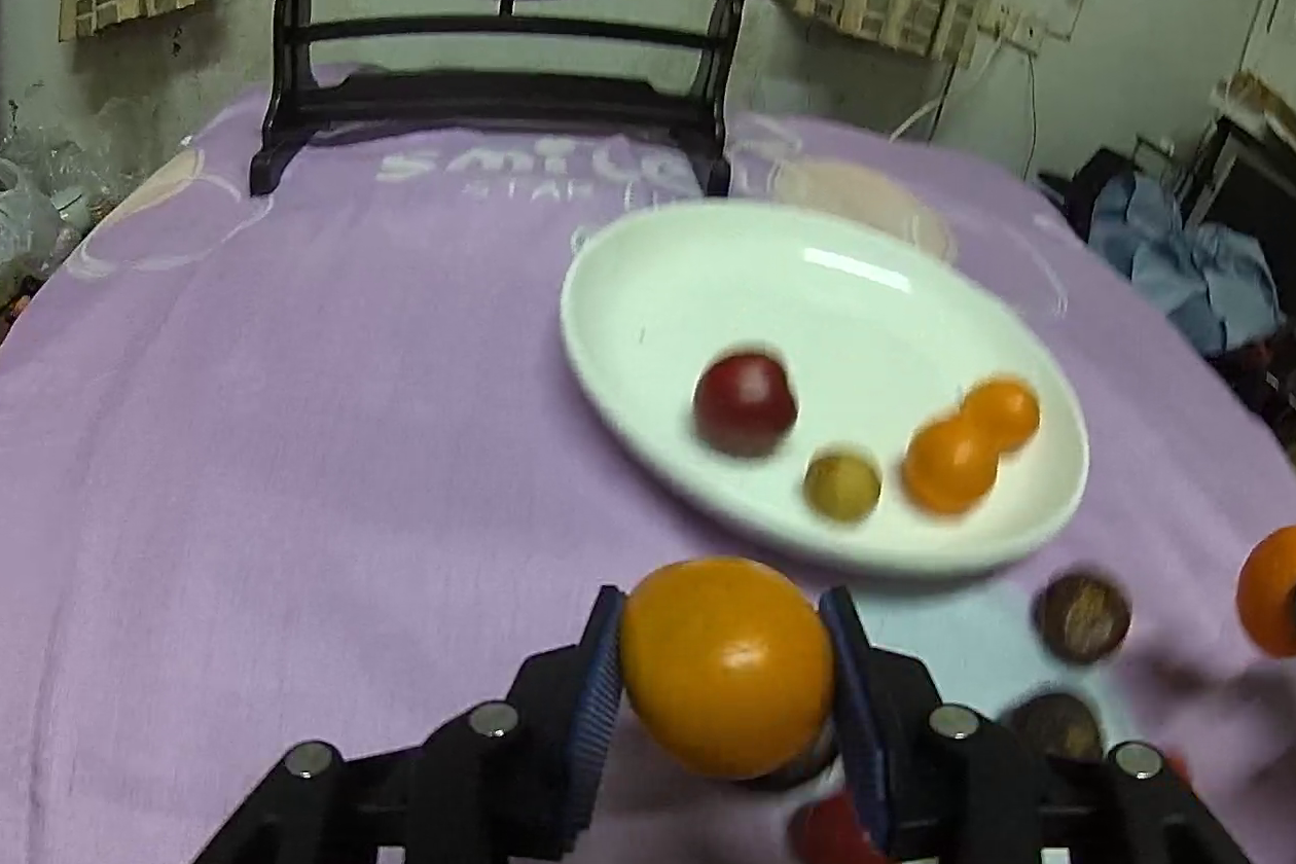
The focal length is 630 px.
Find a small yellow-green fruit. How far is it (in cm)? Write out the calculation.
Position in the image: (842, 488)
Edges: (805, 474), (878, 498)
Size in pixels = √((878 - 805)² + (498 - 474)²) = 77 px
Actual size ≈ 2.7 cm
Depth = focal length · actual size / size in pixels = 630 · 2.7 / 77 = 22.1 cm
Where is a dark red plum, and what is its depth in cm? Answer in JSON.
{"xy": [745, 405], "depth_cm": 21.8}
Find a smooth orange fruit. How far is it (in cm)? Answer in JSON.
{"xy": [727, 668], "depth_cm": 8.9}
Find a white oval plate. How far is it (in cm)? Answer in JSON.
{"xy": [825, 292], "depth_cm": 35.0}
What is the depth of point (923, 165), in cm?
57.8
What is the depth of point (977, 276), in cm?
43.2
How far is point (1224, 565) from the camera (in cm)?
26.8
